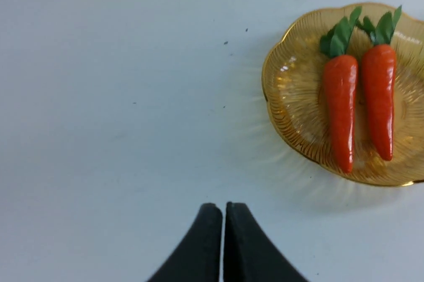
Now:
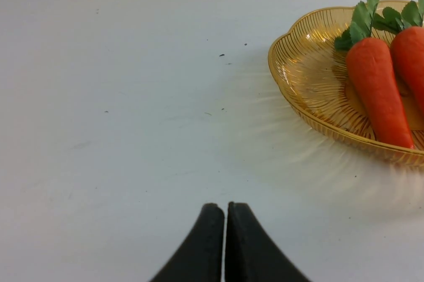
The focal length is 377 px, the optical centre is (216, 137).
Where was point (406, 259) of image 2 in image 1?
[328, 240]
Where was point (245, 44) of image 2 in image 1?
[246, 28]
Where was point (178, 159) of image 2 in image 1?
[189, 155]
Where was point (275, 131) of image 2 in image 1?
[260, 133]
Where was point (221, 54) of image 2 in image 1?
[225, 42]
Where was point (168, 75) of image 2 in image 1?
[180, 66]
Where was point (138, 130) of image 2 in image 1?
[159, 126]
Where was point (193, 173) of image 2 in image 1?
[199, 168]
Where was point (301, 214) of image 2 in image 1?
[268, 205]
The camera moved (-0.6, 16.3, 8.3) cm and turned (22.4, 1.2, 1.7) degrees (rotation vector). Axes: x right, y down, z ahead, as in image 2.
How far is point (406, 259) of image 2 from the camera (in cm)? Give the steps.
Same point in image 1: (328, 240)
Lens distortion: small
Corrected for the turn = (328, 240) rotated by (-22.4, -1.2, -1.7) degrees = (349, 422)
Shift in y = 422 - 259 = 163 px
Pixels from centre = 422 - 137 = 285 px
Depth = (focal length * move down - pixels from centre * move ahead) / shift = (377 * 16.3 - 285 * 8.3) / 163 = (6145.1 - 2365.5) / 163 = 3779.6 / 163 = 23.2 cm
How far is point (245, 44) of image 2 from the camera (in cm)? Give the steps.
Same point in image 1: (246, 28)
Lens distortion: small
Corrected for the turn = (246, 28) rotated by (-22.4, -1.2, -1.7) degrees = (236, 178)
Shift in y = 178 - 44 = 134 px
Pixels from centre = 178 - 137 = 41 px
Depth = (focal length * move down - pixels from centre * move ahead) / shift = (377 * 16.3 - 41 * 8.3) / 134 = (6145.1 - 340.3) / 134 = 5804.8 / 134 = 43.3 cm
